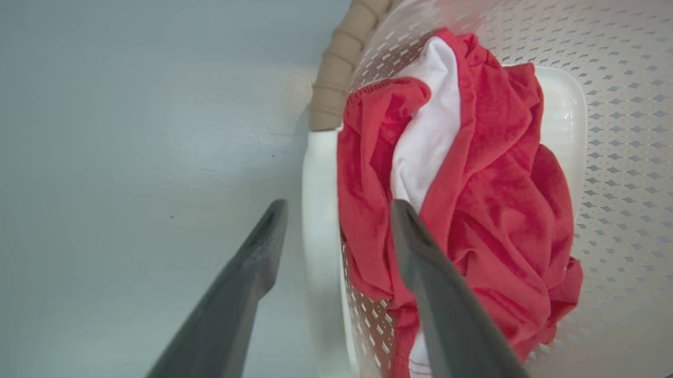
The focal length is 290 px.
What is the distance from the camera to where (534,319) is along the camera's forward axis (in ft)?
0.450

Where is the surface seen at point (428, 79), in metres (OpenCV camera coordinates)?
(0.043, -0.050, 0.133)

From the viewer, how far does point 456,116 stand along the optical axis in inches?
5.47

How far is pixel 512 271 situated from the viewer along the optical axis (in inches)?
5.40

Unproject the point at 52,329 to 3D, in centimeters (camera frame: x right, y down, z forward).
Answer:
(-20.4, 10.1, 19.4)

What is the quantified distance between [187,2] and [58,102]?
0.109 m

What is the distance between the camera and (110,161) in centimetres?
19.1

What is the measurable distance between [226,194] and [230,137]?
0.041m

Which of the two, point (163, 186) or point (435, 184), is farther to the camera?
point (163, 186)

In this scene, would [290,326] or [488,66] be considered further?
[290,326]

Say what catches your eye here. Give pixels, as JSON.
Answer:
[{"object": "white side handle", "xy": [319, 250]}]

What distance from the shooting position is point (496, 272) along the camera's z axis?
13.3 cm

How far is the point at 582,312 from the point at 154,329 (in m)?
0.319

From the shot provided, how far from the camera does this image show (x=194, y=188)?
202 mm

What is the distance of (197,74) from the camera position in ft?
0.649

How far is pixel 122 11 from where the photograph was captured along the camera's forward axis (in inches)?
7.37

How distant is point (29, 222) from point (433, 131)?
0.871ft
